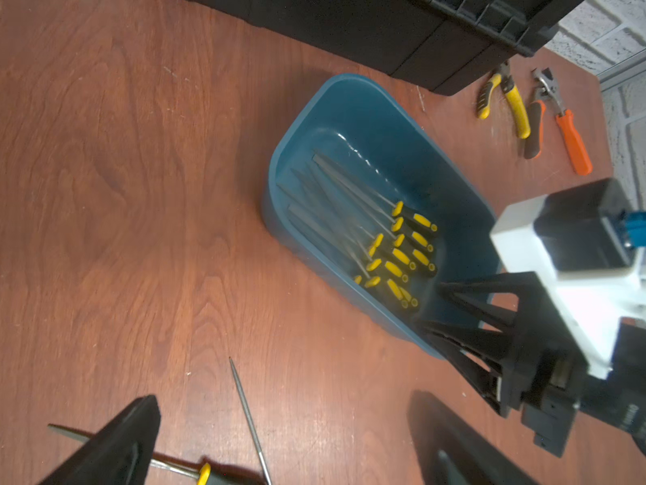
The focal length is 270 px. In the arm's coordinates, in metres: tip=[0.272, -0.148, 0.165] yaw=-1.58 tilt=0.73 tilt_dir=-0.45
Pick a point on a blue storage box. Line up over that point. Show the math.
Blue storage box: pixel (352, 123)
Spot straight below the gripper: (224, 339)
Gap right in the picture ≈ 0.122 m
Gap up in the picture ≈ 0.205 m
Picture right, in the arm's axes = (cos(yaw), sin(yaw)) = (cos(-1.58), sin(-1.58)) = (-0.009, -1.000)
Picture up, in the arm's axes = (-sin(yaw), cos(yaw)) = (1.000, -0.009)
Move = gap right × picture right + gap up × picture up = 0.122 × (-0.009, -1.000) + 0.205 × (1.000, -0.009) = (0.204, -0.124) m
Goal = tip + move = (0.272, -0.148) + (0.204, -0.124) = (0.476, -0.272) m
Length of the move = √(0.204² + (-0.124)²) = 0.239 m
Lined up before the move (within 0.02 m)? 0.239 ≥ 0.02, so no
